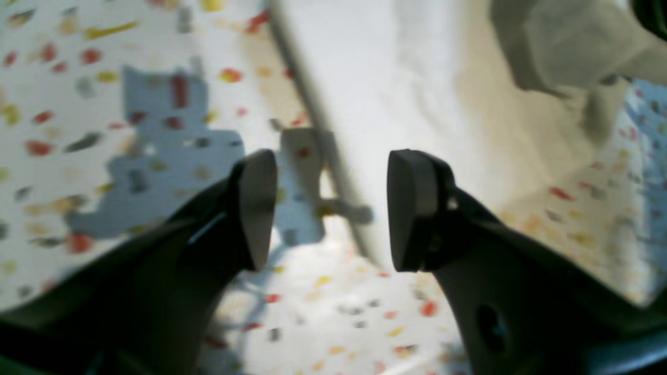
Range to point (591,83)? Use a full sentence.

Measured from the camera, point (591,83) is 228 millimeters away.

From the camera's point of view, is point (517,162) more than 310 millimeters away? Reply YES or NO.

NO

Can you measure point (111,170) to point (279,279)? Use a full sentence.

The distance from point (111,170) to point (279,279) is 120 millimeters.

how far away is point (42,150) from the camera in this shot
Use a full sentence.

Relative to the camera, point (42,150) sits at a depth of 157 millimeters.

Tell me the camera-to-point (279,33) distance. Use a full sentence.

The estimated depth of point (279,33) from the camera is 181 millimeters.

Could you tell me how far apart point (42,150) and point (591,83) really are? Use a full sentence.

The real-world distance between point (42,150) and point (591,83) is approximately 385 millimeters.

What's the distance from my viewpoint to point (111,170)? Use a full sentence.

Point (111,170) is at a depth of 164 millimeters.

